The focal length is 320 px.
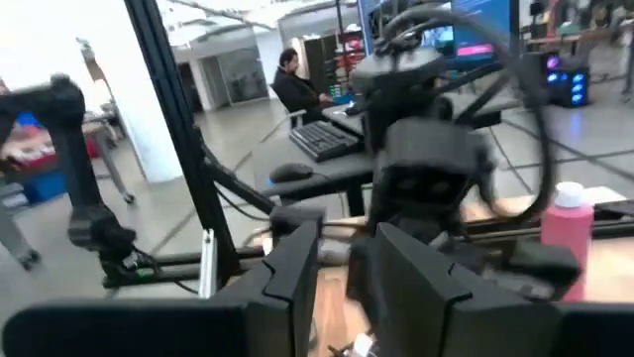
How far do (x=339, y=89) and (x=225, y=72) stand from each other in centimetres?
239.2

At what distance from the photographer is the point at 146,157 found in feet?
13.374

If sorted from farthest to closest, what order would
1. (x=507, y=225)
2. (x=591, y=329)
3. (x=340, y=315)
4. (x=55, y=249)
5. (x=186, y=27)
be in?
(x=186, y=27) > (x=55, y=249) > (x=507, y=225) > (x=340, y=315) > (x=591, y=329)

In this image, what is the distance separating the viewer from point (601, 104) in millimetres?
3807

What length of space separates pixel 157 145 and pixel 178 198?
2.929 ft

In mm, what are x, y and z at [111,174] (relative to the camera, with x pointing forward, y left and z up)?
(3626, 2327, 63)

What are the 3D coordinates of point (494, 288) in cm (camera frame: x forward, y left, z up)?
(6.4, -3.6, -2.2)

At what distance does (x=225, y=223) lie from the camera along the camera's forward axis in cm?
59.8

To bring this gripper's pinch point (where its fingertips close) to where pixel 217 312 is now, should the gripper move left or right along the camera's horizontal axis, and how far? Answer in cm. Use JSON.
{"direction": "left", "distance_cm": 2.1}

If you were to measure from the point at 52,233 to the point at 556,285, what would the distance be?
4314mm

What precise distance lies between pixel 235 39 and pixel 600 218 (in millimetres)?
5581

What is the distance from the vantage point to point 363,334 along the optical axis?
1.443ft

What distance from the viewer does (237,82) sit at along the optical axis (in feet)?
18.150

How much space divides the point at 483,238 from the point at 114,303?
62.2cm

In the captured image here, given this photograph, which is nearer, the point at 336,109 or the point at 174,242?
the point at 336,109

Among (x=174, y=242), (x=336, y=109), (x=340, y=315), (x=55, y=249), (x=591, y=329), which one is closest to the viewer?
(x=591, y=329)

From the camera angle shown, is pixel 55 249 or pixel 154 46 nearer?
pixel 154 46

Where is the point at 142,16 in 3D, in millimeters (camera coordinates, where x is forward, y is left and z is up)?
(463, 253, 237)

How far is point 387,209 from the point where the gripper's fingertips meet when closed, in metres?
0.101

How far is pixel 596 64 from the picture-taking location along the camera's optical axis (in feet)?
14.265

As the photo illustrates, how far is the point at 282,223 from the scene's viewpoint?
21.0 centimetres

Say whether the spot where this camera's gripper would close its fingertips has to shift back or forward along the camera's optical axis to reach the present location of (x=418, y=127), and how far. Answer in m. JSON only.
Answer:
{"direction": "forward", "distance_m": 0.073}

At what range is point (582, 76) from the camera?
12.539 feet

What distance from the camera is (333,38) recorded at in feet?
14.754

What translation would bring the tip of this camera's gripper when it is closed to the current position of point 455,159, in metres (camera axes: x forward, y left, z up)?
(0.061, -0.063, 0.029)

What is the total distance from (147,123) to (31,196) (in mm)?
1385

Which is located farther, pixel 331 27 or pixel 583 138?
pixel 331 27
